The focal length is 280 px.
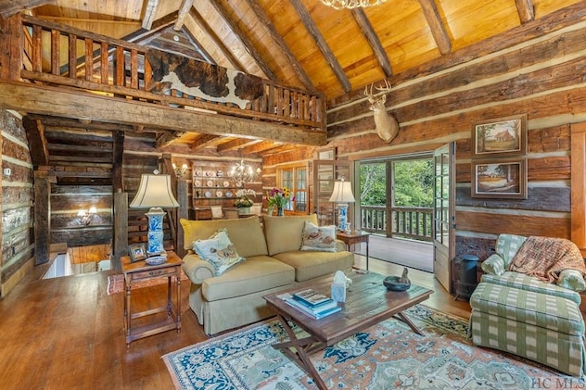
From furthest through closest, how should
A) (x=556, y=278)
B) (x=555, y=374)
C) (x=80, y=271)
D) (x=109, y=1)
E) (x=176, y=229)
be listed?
1. (x=80, y=271)
2. (x=176, y=229)
3. (x=109, y=1)
4. (x=556, y=278)
5. (x=555, y=374)

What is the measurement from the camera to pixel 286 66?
5.74 meters

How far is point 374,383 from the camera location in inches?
78.1

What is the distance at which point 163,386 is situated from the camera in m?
1.97

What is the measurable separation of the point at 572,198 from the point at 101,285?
5.92 m

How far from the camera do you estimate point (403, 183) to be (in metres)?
8.72

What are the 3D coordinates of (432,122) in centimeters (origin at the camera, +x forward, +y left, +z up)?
(414, -207, 107)

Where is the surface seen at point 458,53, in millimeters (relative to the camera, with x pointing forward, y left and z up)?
(3775, -2243, 1921)

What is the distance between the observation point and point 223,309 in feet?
8.80

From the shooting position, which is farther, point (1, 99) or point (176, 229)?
point (176, 229)

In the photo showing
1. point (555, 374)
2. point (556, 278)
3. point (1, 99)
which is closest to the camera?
point (555, 374)

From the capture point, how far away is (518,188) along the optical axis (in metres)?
3.28

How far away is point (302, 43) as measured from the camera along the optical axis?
5137 millimetres

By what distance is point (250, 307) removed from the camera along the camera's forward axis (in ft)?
9.37

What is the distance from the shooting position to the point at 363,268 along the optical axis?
16.4 ft

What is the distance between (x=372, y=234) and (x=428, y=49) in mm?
5511

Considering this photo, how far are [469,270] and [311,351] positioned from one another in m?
2.41

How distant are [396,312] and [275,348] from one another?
1.06m

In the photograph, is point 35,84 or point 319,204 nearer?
point 35,84

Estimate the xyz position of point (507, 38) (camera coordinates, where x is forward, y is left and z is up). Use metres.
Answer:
(3.33, -2.57, 1.87)

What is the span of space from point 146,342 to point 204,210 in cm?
578

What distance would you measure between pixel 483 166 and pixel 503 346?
2.16 metres

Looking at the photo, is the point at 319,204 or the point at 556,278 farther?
the point at 319,204
